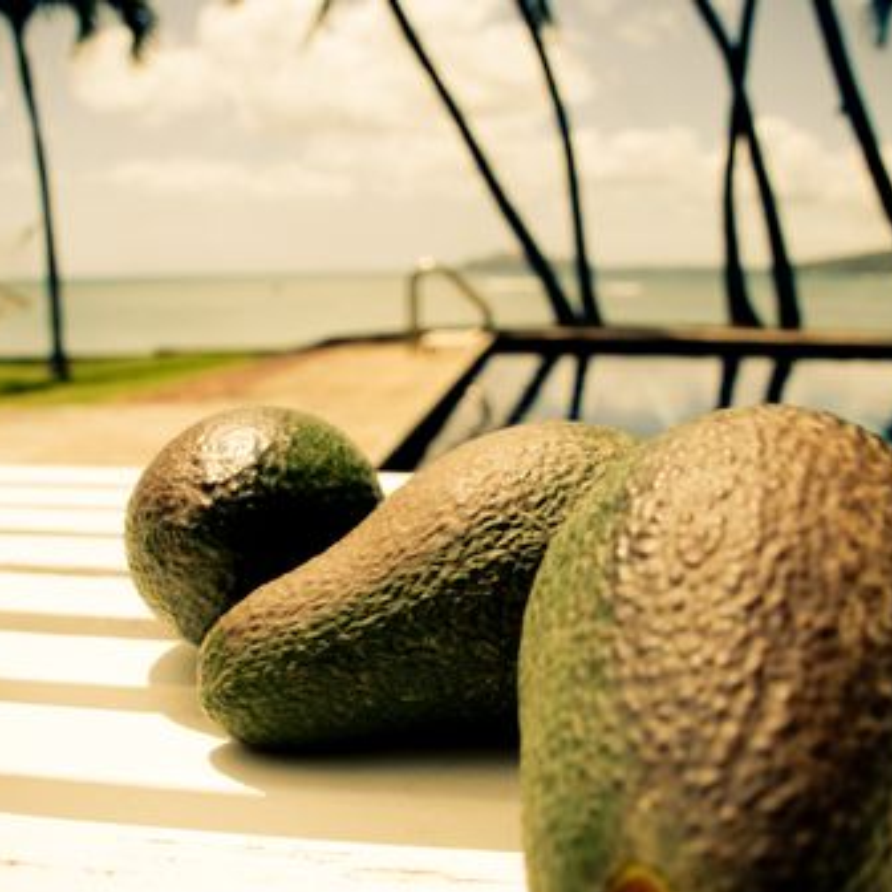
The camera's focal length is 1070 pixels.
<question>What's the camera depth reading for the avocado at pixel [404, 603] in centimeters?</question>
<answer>It's 24 centimeters away.</answer>
